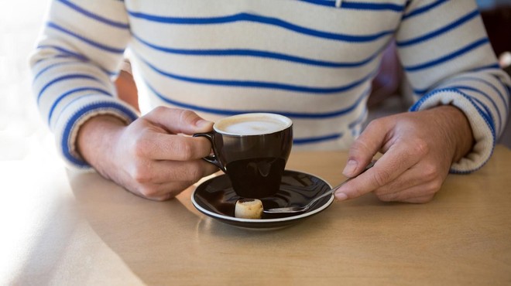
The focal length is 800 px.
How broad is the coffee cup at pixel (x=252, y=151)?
3.2 inches
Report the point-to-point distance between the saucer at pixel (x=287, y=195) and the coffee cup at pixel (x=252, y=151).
2.8 inches
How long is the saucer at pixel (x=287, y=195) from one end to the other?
5.6 inches
